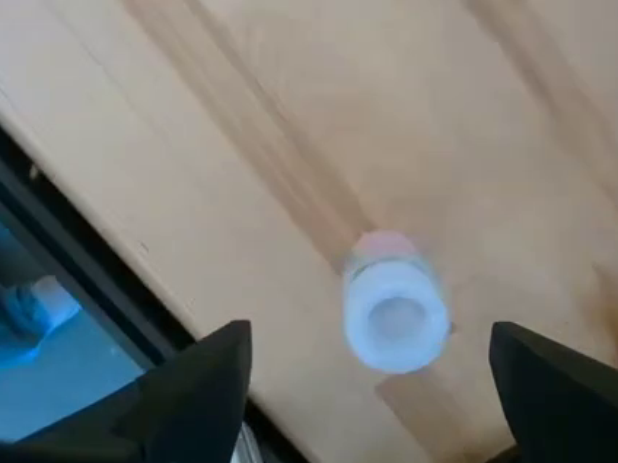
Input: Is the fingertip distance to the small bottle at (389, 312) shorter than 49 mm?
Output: Yep.
